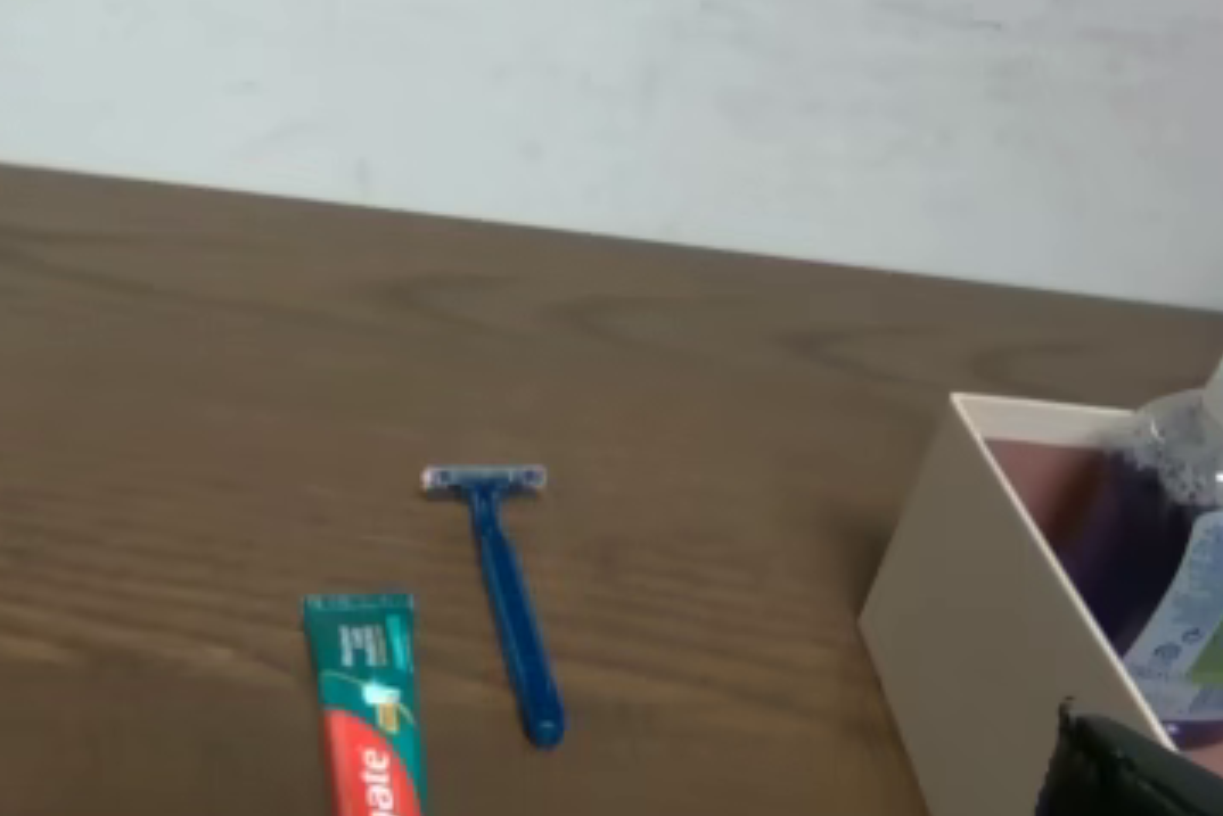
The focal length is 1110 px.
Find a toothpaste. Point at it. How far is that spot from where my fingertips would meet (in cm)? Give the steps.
Where the fingertips would meet: at (479, 784), depth ~ 9.5 cm
Toothpaste: at (356, 623), depth ~ 32.6 cm
Forward = object depth - fingertip depth = 32.6 - 9.5 = 23.1 cm
Right of the fingertips ~ -3.8 cm
Down from the fingertips ~ 3.4 cm
Total distance = sqrt(forward**2 + right**2 + down**2) = sqrt(23.1**2 + (-3.8)**2 + 3.4**2) = 23.7 cm
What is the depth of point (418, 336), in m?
0.503
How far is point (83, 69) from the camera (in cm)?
58.0
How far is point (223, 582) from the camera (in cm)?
35.3
